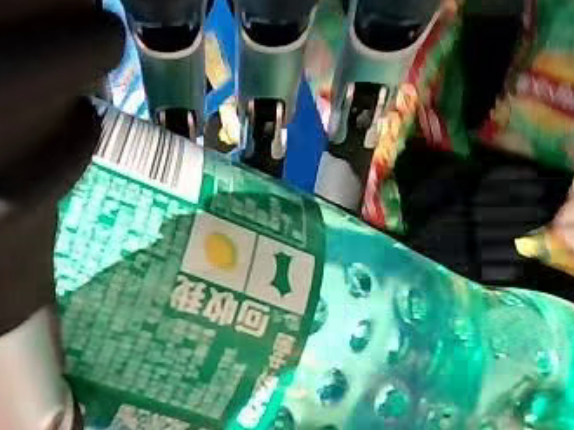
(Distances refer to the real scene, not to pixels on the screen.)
The distance from the point at <326, 246> to the point at <273, 14> is 2.2 in.
From where the picture was taken, the point at <273, 14> is about 5.5 in away.
Measured from the camera, the point at <522, 300> is 7.1 in away.
From the lens, the point at <310, 267> is about 5.3 in away.
